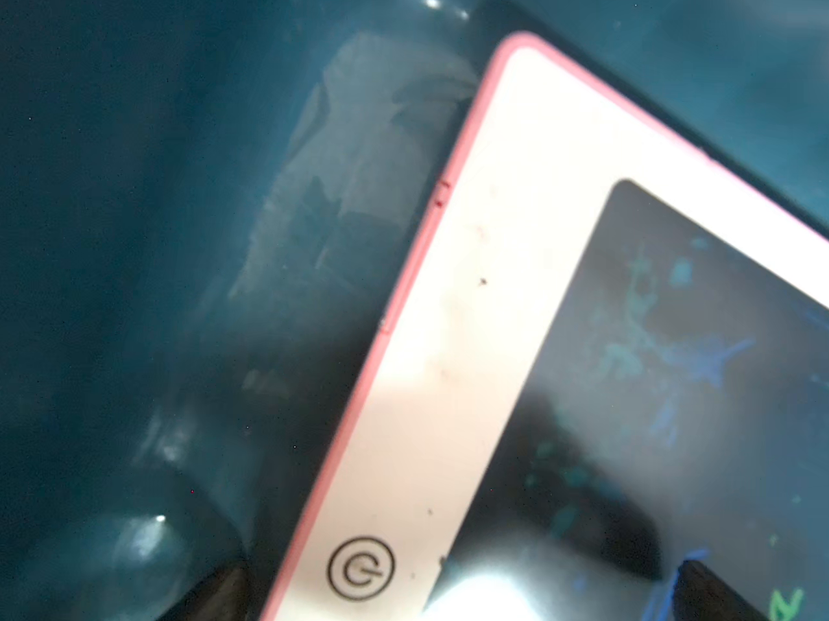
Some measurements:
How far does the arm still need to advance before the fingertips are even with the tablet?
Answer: Estimated 2.1 centimetres.
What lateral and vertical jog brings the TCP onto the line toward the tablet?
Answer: Move 4.2 centimetres to the right and 3.5 centimetres up to align with the tablet.
